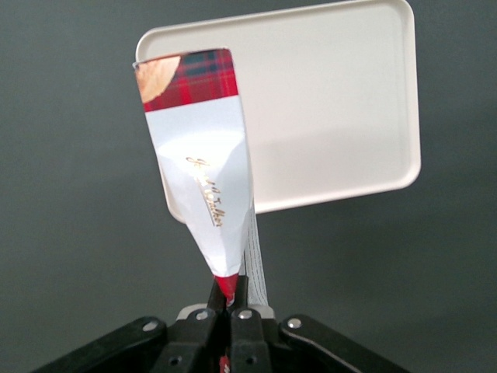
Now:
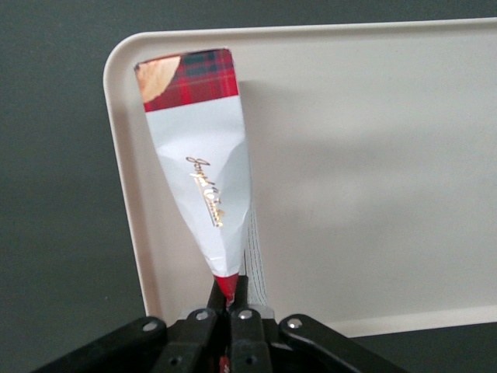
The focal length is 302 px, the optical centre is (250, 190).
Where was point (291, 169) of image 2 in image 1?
[241, 89]
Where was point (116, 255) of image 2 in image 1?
[145, 148]
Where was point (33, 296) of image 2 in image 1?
[98, 177]
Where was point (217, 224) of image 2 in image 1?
moved
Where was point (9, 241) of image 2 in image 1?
[86, 141]
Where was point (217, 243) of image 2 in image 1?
moved
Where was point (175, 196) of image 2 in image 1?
moved
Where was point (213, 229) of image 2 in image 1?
moved
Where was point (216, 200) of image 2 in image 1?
moved
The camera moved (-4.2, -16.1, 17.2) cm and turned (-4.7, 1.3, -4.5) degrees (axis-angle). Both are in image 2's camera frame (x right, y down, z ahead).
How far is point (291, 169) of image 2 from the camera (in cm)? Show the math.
Match in image 1: (241, 89)
Lens distortion: small
Corrected for the turn = (241, 89) rotated by (4.7, -1.3, 4.5) degrees = (243, 60)
Parallax in y = 60 - 169 = -109 px
Pixels from centre = 60 - 190 = -130 px
Depth = (focal length × move down - pixels from centre × move ahead) / parallax = (302 × (-16.1) - (-130) × 17.2) / (-109) = (-4862.2 - (-2236)) / (-109) = -2626.2 / (-109) = 24.1 cm
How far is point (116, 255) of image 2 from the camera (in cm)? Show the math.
Match in image 1: (145, 148)
Lens distortion: small
Corrected for the turn = (145, 148) rotated by (4.7, -1.3, 4.5) degrees = (140, 113)
Parallax in y = 113 - 255 = -142 px
Pixels from centre = 113 - 190 = -77 px
Depth = (focal length × move down - pixels from centre × move ahead) / parallax = (302 × (-16.1) - (-77) × 17.2) / (-142) = (-4862.2 - (-1324.4)) / (-142) = -3537.8 / (-142) = 24.9 cm
